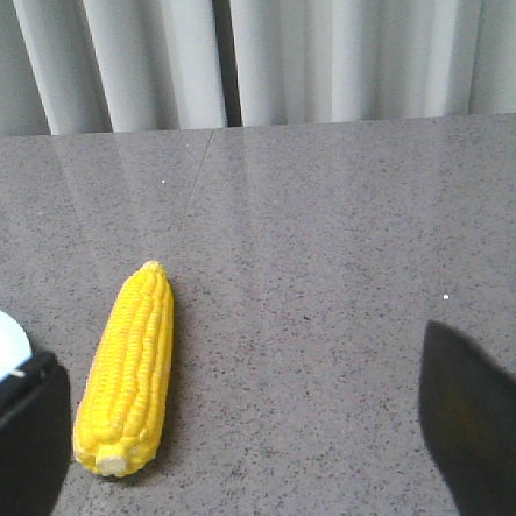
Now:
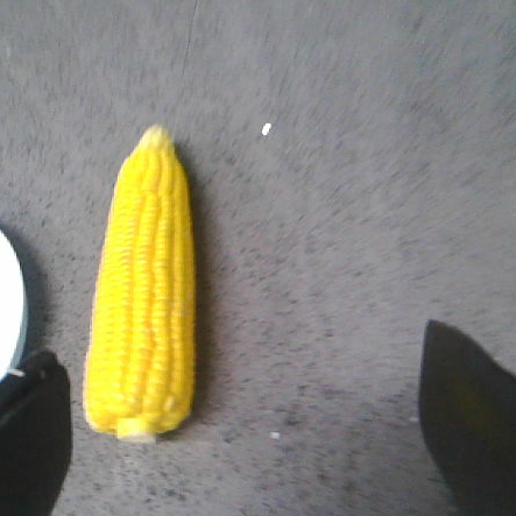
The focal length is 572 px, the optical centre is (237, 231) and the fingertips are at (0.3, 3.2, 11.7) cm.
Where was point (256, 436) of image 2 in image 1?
[206, 483]
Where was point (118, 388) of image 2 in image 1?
[105, 415]
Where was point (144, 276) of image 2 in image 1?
[135, 345]
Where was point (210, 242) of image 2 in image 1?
[184, 346]
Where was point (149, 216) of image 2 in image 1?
[144, 308]
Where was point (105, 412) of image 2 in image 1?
[91, 436]
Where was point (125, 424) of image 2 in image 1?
[104, 450]
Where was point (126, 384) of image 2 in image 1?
[112, 413]
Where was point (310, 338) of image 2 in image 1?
[257, 414]
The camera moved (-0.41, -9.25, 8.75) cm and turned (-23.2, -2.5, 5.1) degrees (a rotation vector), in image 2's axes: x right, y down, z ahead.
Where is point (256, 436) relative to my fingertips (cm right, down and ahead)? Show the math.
Match in image 1: (206, 483)
Lens distortion: small
Without the rotation = (206, 483) rotated by (23.2, 2.5, -5.1) degrees = (244, 237)
Shift in y = 237 - 436 = -199 px
Pixels from centre = 237 - 231 = 6 px
Depth = (focal length * move down - pixels from centre * move ahead) / shift = (572 * (-9.25) - 6 * 8.75) / (-199) = (-5291 - 52.5) / (-199) = -5343.5 / (-199) = 26.9 cm
Right of the camera = (x - centre x) * depth / focal length = (256 - 237) * 26.9 / 572 = 0.9 cm
Down from the camera = (y - centre y) * depth / focal length = (436 - 231) * 26.9 / 572 = 9.6 cm
Offset = (right, down, depth) - fingertips = (0.9, 9.6, 26.9) - (0.3, 3.2, 11.7) = (0.6, 6.4, 15.2) cm
Between the fingers? no
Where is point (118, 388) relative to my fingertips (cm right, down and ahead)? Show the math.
Match in image 1: (105, 415)
Lens distortion: small
Without the rotation = (105, 415) rotated by (23.2, 2.5, -5.1) degrees = (143, 186)
Shift in y = 186 - 388 = -202 px
Pixels from centre = 186 - 231 = -45 px
Depth = (focal length * move down - pixels from centre * move ahead) / shift = (572 * (-9.25) - (-45) * 8.75) / (-202) = (-5291 - (-393.75)) / (-202) = -4897.25 / (-202) = 24.2 cm
Right of the camera = (x - centre x) * depth / focal length = (118 - 237) * 24.2 / 572 = -5.0 cm
Down from the camera = (y - centre y) * depth / focal length = (388 - 231) * 24.2 / 572 = 6.6 cm
Offset = (right, down, depth) - fingertips = (-5.0, 6.6, 24.2) - (0.3, 3.2, 11.7) = (-5.3, 3.4, 12.5) cm
Between the fingers? no
